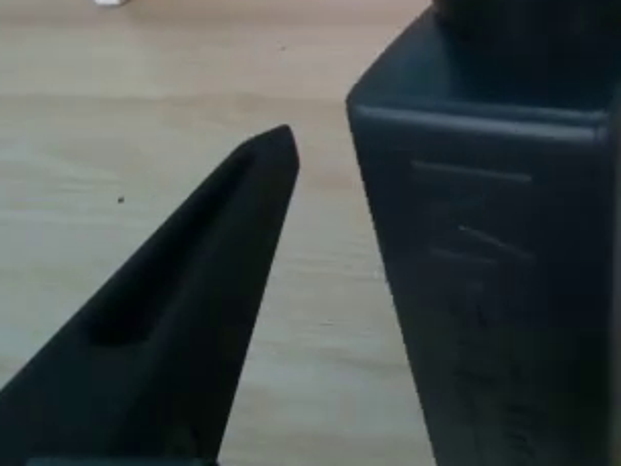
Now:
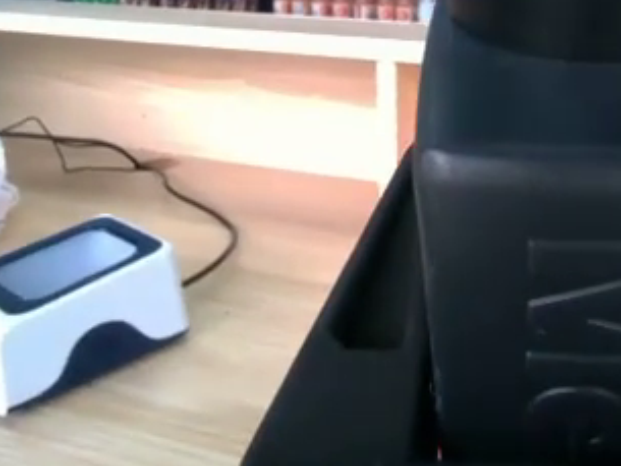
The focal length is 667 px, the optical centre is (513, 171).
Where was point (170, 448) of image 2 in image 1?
out of view
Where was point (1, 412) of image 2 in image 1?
out of view
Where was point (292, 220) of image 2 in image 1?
out of view
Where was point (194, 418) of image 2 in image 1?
out of view
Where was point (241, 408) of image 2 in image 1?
out of view
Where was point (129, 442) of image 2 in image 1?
out of view
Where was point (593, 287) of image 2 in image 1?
on the gripper
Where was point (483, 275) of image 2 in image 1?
on the gripper
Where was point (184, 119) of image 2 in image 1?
out of view
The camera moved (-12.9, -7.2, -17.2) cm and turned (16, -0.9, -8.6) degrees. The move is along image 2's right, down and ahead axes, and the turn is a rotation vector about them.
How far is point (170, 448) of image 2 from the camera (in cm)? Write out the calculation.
Match in image 1: out of view, so can't triangulate
Depth ≈ 34.5 cm
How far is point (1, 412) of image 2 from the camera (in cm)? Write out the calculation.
Match in image 1: out of view, so can't triangulate
Depth ≈ 35.7 cm
